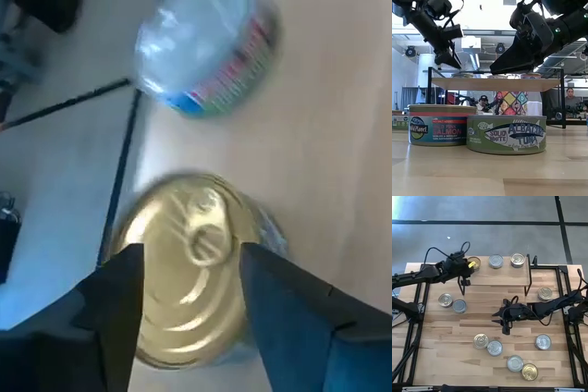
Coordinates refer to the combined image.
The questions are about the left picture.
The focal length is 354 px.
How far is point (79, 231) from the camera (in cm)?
212.1
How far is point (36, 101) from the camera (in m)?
3.17
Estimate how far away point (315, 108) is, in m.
0.17
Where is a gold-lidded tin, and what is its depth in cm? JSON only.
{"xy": [189, 267], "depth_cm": 15.0}
